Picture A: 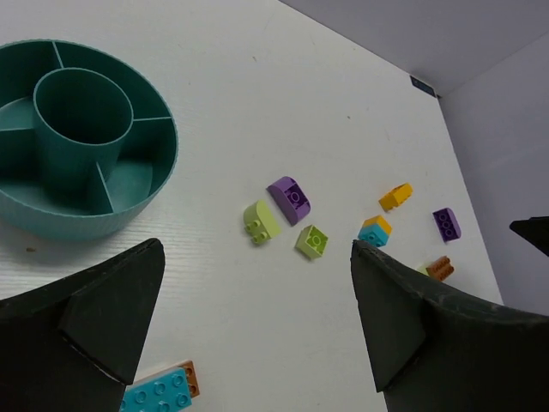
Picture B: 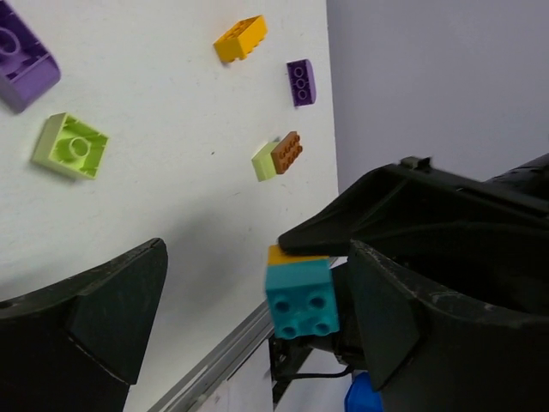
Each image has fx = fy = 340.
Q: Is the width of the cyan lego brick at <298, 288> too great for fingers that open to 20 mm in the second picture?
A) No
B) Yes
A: B
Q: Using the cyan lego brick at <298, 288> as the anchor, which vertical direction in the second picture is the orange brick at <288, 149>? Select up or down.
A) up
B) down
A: A
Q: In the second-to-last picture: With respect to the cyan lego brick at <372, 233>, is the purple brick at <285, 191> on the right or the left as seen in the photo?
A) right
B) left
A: B
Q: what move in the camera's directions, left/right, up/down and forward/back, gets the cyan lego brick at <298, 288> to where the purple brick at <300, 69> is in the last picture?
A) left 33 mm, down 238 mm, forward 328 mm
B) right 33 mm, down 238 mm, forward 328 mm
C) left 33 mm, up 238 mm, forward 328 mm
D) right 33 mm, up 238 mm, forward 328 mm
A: D
